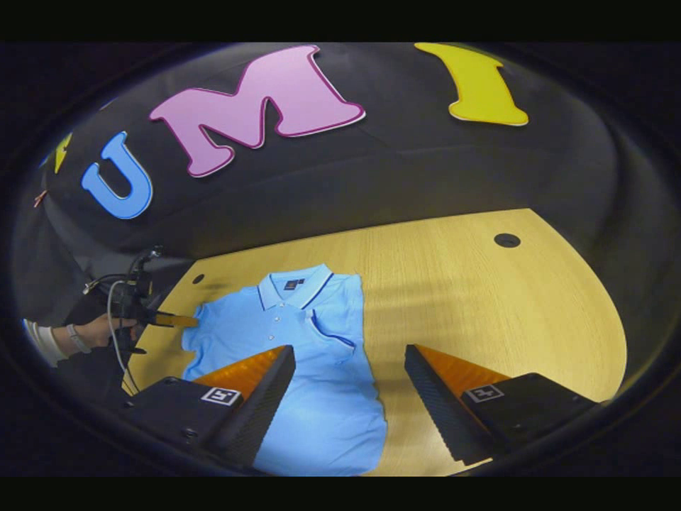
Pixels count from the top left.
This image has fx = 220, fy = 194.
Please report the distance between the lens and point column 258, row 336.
0.361 m
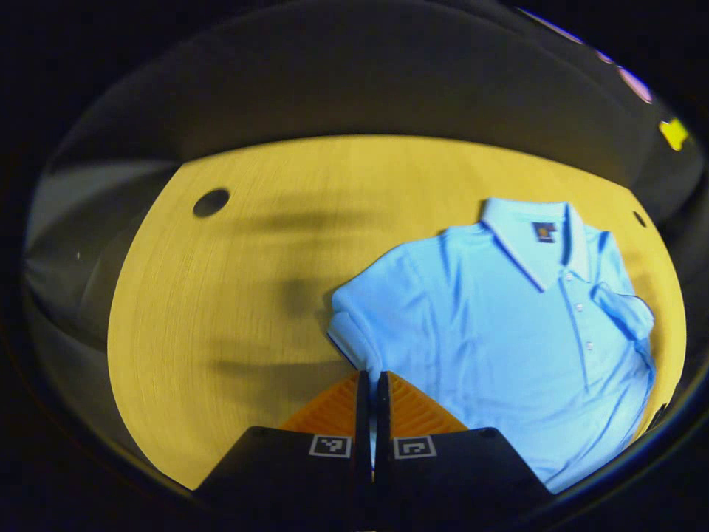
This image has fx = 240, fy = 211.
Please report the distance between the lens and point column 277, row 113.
0.224 m
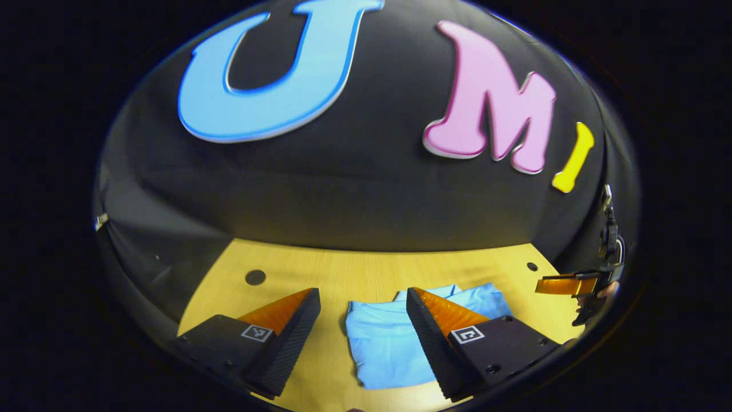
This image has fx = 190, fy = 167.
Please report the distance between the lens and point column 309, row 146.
0.245 m
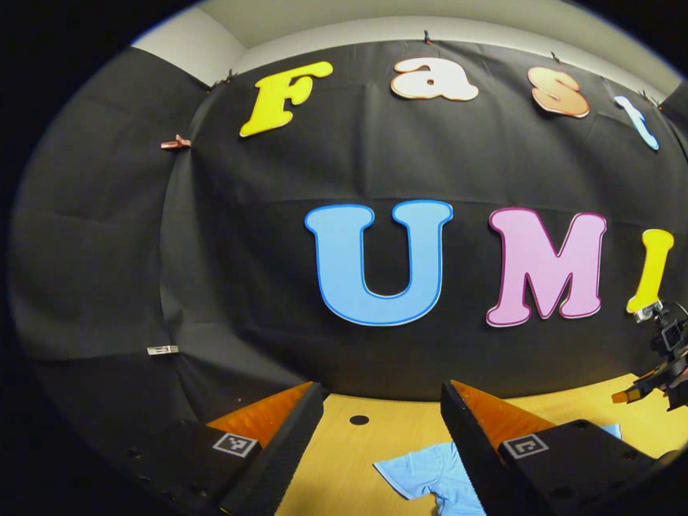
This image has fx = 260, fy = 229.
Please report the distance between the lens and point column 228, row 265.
0.684 m
